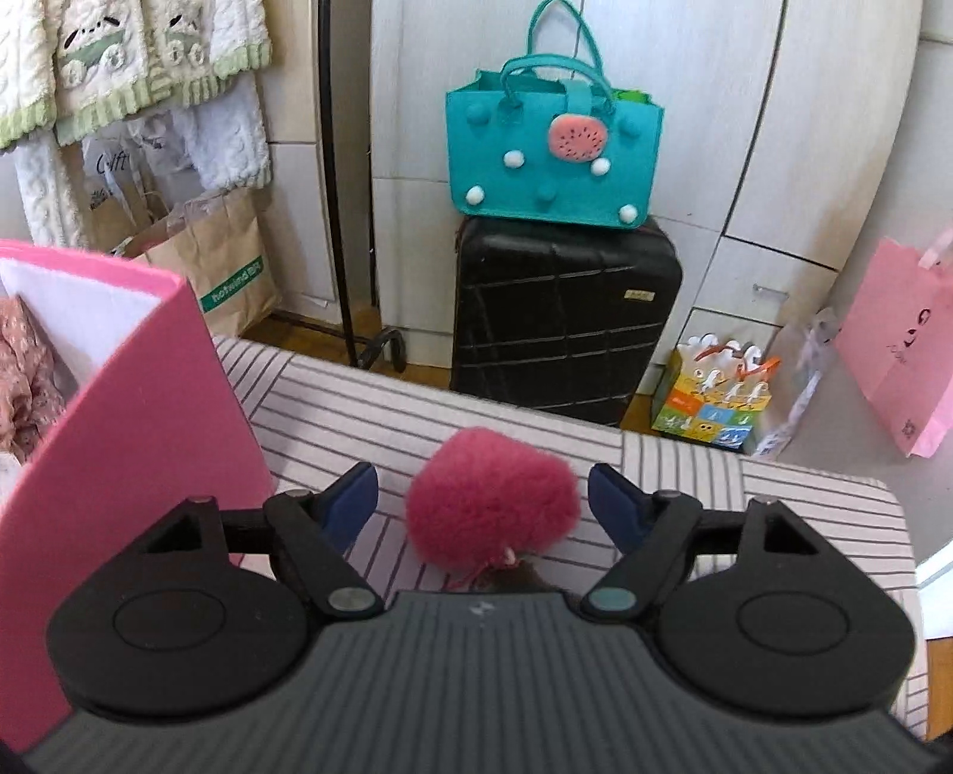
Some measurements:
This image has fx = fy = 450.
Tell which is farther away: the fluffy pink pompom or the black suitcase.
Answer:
The black suitcase
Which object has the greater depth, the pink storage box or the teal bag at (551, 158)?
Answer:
The teal bag
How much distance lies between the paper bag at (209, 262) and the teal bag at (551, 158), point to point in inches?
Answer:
About 27.6 inches
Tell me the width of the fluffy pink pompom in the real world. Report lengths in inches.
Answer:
About 2.3 inches
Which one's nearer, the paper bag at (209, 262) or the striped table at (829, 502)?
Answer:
The striped table
